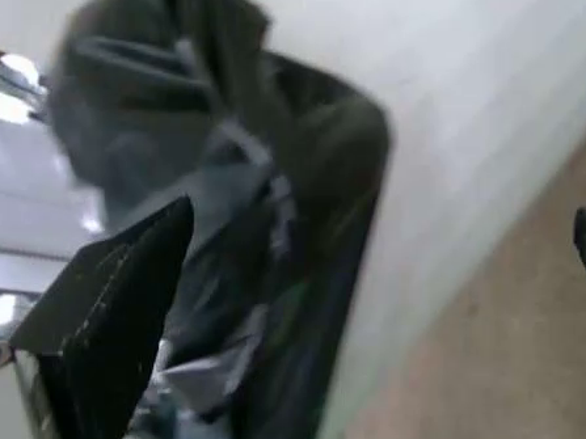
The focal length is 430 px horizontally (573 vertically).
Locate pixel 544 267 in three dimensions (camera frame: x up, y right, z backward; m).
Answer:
(-0.052, 0.361, -0.582)

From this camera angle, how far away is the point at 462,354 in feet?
2.264

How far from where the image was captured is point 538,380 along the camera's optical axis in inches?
22.48

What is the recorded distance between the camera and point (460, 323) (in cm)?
70.0

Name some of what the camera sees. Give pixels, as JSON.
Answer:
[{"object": "trash bin", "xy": [467, 122]}]

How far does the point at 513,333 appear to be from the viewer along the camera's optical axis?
2.014 ft

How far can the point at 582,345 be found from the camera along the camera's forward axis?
20.70 inches

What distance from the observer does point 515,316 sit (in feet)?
2.010

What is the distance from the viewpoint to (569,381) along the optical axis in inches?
21.08

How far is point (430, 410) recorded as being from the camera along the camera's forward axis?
2.393ft
